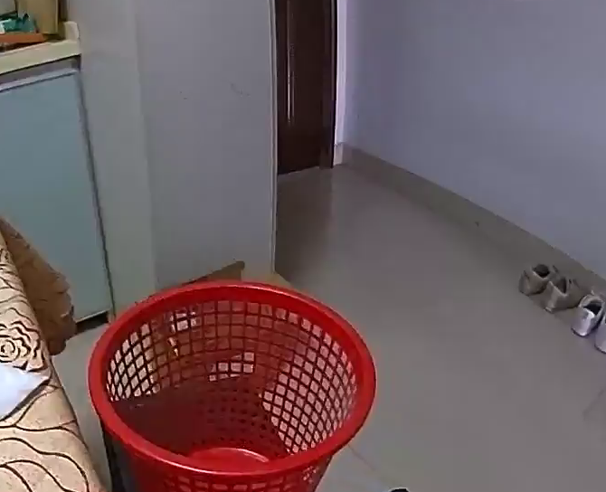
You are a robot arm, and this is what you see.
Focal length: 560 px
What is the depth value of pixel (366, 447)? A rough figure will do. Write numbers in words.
One hundred seventeen centimetres.
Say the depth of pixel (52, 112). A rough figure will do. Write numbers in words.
One hundred eleven centimetres.
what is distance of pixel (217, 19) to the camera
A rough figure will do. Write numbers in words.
One hundred centimetres.
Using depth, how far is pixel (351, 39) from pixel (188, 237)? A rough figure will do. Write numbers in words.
One hundred fifty-seven centimetres.
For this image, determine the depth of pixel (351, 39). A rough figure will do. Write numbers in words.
Two hundred thirty-six centimetres.
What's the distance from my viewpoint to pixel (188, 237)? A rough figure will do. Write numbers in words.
One hundred seventeen centimetres.
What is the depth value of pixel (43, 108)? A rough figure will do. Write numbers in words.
One hundred nine centimetres.
